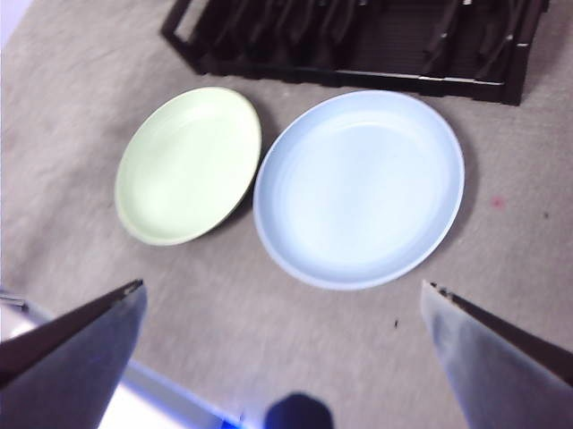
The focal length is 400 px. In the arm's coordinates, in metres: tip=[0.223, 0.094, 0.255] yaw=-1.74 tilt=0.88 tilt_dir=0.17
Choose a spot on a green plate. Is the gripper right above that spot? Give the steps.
Green plate: at (189, 164)
Where the gripper would land: (404, 369)
Offset right in the picture ≈ -0.232 m
Offset up in the picture ≈ 0.240 m
Picture right, in the arm's axes = (cos(yaw), sin(yaw)) = (cos(-1.74), sin(-1.74)) = (-0.168, -0.986)
Picture up, in the arm's axes = (-sin(yaw), cos(yaw)) = (0.986, -0.168)
Move = offset right × picture right + offset up × picture up = -0.232 × (-0.168, -0.986) + 0.240 × (0.986, -0.168) = (0.276, 0.188) m
Goal = tip + move = (0.223, 0.094) + (0.276, 0.188) = (0.499, 0.282) m
Length of the move = √(0.276² + 0.188²) = 0.334 m
Lined up (within 0.02 m)? 0.334 ≥ 0.02, so no
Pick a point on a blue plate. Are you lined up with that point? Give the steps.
Blue plate: at (360, 188)
Where the gripper would land: (404, 369)
Offset right in the picture ≈ -0.023 m
Offset up in the picture ≈ 0.168 m
Picture right, in the arm's axes = (cos(yaw), sin(yaw)) = (cos(-1.74), sin(-1.74)) = (-0.168, -0.986)
Picture up, in the arm's axes = (-sin(yaw), cos(yaw)) = (0.986, -0.168)
Move = offset right × picture right + offset up × picture up = -0.023 × (-0.168, -0.986) + 0.168 × (0.986, -0.168) = (0.170, -0.006) m
Goal = tip + move = (0.223, 0.094) + (0.170, -0.006) = (0.393, 0.088) m
Length of the move = √(0.170² + (-0.006)²) = 0.170 m
Lined up (within 0.02 m)? 0.170 ≥ 0.02, so no
